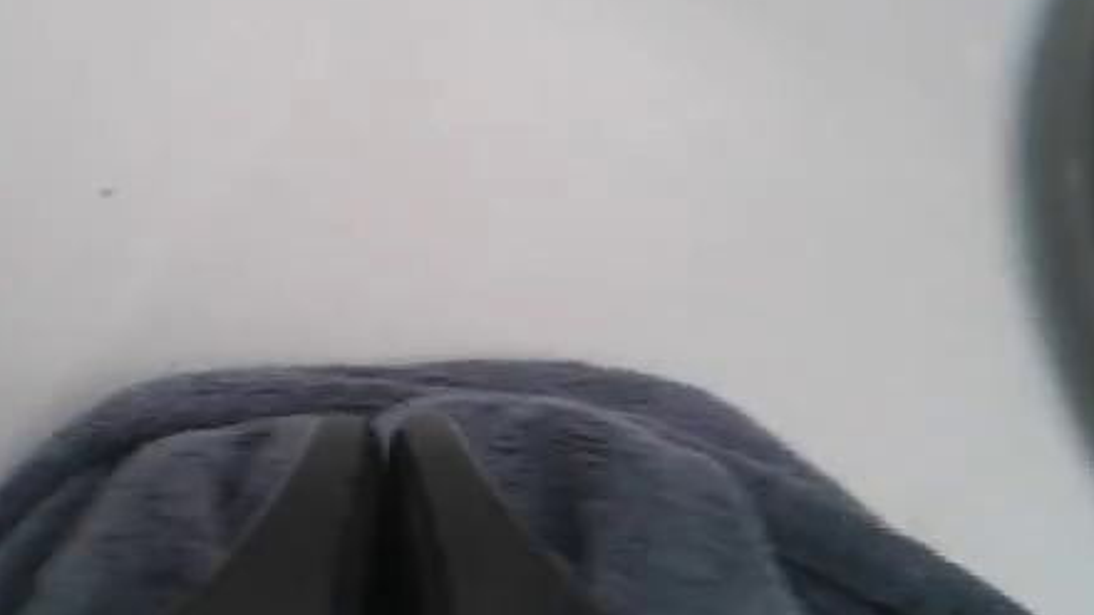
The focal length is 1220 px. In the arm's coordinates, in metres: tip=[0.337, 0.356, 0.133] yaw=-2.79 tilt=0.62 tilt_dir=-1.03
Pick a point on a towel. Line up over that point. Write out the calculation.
Towel: at (693, 502)
Where the gripper would land: (450, 558)
Error right in the image ~ 0.037 m
Error up in the image ~ 0.009 m
Image right, in the arm's axes = (cos(yaw), sin(yaw)) = (cos(-2.79), sin(-2.79)) = (-0.939, -0.344)
Image up, in the arm's axes = (-sin(yaw), cos(yaw)) = (0.344, -0.939)
Move = error right * image right + error up * image up = 0.037 * (-0.939, -0.344) + 0.009 * (0.344, -0.939) = (-0.032, -0.021) m
Target = tip + move = (0.337, 0.356) + (-0.032, -0.021) = (0.305, 0.335) m
Length of the move = sqrt((-0.032)**2 + (-0.021)**2) = 0.038 m
Lined up already (within 0.02 m)? 0.038 >= 0.02, so no
